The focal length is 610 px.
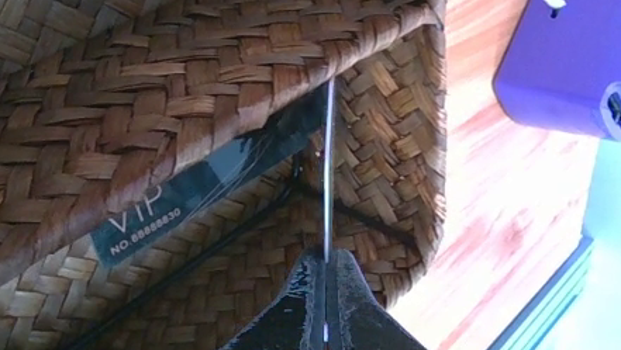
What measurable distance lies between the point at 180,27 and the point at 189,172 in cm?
4.4

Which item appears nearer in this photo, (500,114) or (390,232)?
(390,232)

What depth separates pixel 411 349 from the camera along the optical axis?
8.5 cm

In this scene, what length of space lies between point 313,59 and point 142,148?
48 millimetres

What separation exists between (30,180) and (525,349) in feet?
2.020

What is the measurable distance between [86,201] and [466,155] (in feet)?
1.009

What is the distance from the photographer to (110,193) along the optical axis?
0.375 feet

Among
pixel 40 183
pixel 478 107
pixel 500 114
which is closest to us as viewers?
pixel 40 183

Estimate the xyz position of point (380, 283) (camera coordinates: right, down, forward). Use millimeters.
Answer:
(25, 38, 214)

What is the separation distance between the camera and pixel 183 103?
0.457 feet

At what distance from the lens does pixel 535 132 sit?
456 millimetres

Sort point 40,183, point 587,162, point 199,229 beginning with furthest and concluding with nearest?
point 587,162
point 199,229
point 40,183

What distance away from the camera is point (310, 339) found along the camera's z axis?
0.089 metres

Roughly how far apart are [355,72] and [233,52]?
6.2cm

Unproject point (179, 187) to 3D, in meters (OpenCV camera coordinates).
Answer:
(-0.040, 0.004, 0.191)

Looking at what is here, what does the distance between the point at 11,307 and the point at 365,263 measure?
11.8 cm

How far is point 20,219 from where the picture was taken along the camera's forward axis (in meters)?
0.115

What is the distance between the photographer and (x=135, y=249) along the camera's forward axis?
0.188 meters

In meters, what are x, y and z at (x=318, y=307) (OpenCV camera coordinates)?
(0.002, 0.022, 0.103)

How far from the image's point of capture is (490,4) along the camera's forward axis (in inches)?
13.57

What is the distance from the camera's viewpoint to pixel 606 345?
2.487ft

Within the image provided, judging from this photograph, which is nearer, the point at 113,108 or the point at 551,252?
the point at 113,108

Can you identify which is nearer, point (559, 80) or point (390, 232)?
point (390, 232)
